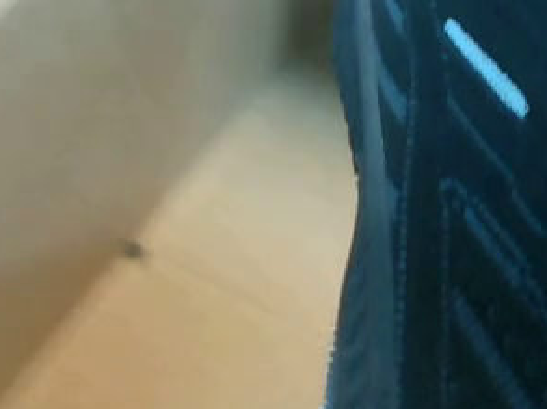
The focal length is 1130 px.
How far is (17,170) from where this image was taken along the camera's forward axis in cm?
36.3

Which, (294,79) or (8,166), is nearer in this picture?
(8,166)

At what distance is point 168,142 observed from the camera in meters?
0.428

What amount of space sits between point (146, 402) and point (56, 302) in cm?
5.1

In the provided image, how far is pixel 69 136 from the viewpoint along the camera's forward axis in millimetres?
379

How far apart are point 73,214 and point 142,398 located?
0.068 meters

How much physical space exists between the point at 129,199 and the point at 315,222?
70mm

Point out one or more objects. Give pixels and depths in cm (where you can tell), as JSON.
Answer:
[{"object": "shoe", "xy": [531, 138]}, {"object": "box wall", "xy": [28, 138], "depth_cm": 36.3}]

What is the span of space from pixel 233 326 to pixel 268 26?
0.126 metres

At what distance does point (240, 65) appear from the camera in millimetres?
446

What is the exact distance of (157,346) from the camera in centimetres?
40.3

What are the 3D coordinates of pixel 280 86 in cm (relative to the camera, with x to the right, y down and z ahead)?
(0.3, -4.9, 46.9)

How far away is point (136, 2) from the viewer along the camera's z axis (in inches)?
14.99

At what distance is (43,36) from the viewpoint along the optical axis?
1.153 ft

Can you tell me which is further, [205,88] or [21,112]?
[205,88]

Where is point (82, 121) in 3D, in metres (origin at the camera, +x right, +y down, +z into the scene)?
(-0.065, -0.028, 0.381)

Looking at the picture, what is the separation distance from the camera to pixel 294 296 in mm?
405
